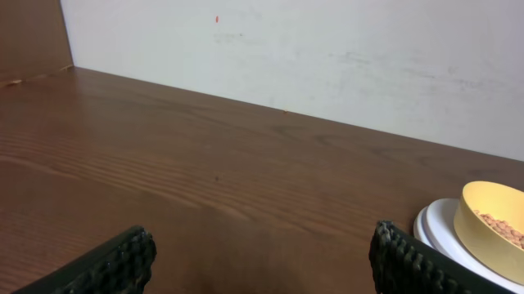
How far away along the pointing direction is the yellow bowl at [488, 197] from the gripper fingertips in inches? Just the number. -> 7.6
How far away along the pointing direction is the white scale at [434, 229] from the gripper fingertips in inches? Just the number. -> 6.5
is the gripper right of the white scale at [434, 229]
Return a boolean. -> false
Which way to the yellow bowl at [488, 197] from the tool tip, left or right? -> right
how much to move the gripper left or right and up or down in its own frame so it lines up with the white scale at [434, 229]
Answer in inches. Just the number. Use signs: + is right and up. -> (7.9, -5.9)
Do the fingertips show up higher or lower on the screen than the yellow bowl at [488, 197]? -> lower
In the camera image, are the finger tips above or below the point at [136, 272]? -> above
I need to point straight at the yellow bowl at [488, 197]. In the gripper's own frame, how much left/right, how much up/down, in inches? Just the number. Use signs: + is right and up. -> (10.9, -4.9)
